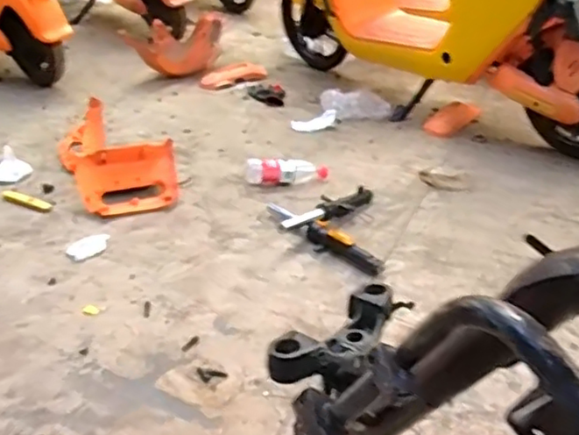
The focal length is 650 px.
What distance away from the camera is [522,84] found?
1.891m

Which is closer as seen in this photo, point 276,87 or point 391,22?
point 391,22

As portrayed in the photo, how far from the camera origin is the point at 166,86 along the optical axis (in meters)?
2.445

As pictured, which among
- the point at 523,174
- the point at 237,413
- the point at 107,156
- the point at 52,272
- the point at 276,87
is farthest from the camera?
the point at 276,87

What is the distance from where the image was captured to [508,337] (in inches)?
12.63

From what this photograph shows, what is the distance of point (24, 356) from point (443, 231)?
3.136 feet

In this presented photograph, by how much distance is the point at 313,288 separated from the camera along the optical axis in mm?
1323

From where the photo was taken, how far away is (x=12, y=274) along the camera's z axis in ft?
4.372

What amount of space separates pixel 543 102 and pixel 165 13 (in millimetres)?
1614

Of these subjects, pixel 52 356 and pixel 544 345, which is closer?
pixel 544 345

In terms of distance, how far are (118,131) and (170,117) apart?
21.1 centimetres

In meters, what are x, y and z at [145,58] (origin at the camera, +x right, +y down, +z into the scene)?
(-0.504, -0.559, 2.312)

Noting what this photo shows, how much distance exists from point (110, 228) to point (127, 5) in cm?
159.1

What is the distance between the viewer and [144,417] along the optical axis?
40.35 inches

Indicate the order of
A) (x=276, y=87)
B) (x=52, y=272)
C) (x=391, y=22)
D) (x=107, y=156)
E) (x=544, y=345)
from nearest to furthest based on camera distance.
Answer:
(x=544, y=345), (x=52, y=272), (x=107, y=156), (x=391, y=22), (x=276, y=87)

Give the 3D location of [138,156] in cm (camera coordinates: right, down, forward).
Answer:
(-36.6, -14.8, 159.8)

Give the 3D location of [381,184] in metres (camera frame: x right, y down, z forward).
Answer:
(0.252, -0.090, 1.766)

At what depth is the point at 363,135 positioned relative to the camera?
205.7cm

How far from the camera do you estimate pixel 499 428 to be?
1.013 m

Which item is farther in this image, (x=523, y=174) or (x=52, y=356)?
(x=523, y=174)

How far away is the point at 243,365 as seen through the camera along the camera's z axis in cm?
112.3

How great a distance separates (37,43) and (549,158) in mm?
1708

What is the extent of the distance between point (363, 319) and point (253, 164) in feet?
3.551
